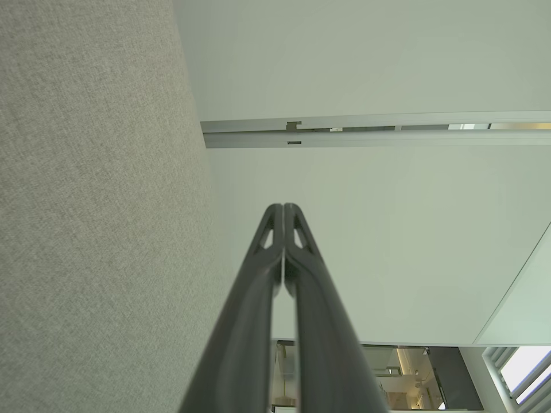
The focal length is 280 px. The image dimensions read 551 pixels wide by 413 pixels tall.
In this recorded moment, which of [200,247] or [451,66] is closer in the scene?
[200,247]

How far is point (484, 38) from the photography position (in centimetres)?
54.9

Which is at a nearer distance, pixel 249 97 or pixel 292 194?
pixel 249 97

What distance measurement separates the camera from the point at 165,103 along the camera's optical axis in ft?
0.93

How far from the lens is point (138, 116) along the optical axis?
0.23m

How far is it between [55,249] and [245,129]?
563 mm

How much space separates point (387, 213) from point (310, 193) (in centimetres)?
22.8

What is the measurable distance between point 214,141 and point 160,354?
1.757ft

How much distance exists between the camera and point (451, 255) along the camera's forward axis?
2.847ft

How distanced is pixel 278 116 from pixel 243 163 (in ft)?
0.52

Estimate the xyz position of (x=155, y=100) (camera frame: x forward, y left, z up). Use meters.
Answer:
(0.262, 0.113, 0.101)

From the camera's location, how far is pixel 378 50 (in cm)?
56.7

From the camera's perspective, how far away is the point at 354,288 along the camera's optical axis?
3.202 feet

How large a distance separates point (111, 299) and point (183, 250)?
11.6cm

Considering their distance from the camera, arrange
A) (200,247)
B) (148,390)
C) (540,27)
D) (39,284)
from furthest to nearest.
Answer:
(540,27), (200,247), (148,390), (39,284)

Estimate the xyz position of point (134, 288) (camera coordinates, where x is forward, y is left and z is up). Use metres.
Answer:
(0.230, 0.116, -0.067)

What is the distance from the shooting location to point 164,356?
0.907 ft

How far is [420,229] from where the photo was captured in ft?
2.68

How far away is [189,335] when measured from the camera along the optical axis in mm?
329

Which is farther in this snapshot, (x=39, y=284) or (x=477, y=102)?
(x=477, y=102)

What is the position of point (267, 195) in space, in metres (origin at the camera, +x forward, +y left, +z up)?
(0.786, 0.021, 0.031)

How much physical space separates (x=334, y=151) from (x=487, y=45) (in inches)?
14.98

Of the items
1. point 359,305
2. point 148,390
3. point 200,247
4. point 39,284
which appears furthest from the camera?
point 359,305
